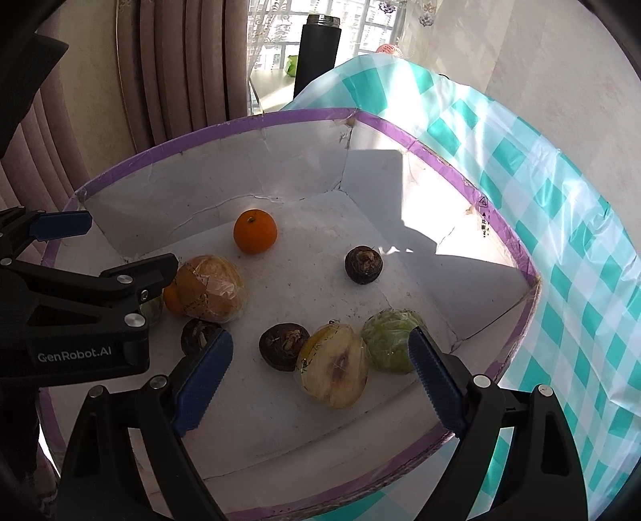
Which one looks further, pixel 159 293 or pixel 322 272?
pixel 322 272

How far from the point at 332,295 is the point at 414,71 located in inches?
12.02

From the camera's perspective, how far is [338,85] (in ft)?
0.710

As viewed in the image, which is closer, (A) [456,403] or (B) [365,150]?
(A) [456,403]

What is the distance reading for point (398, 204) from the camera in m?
0.244

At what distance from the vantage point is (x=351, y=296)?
233mm

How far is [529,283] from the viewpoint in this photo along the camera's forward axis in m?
0.129

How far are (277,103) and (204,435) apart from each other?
23.98 inches

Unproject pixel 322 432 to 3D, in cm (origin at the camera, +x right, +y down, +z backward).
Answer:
(0.0, 13.1, -16.2)

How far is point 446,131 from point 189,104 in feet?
2.143

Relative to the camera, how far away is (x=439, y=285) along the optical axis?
0.225m

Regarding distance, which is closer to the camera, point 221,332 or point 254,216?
point 221,332

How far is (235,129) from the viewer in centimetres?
19.4

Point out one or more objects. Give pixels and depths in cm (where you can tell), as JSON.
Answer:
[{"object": "teal checked cloth", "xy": [561, 224]}, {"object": "wrapped cut fruit", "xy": [334, 367], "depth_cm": 16.2}, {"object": "dark fruit", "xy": [284, 346], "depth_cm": 17.6}]

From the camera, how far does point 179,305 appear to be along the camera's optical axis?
0.182 meters

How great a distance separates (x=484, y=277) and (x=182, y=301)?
0.247 m

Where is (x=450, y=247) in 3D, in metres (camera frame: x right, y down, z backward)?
(0.116, -0.016, -0.204)

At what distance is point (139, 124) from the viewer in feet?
1.571
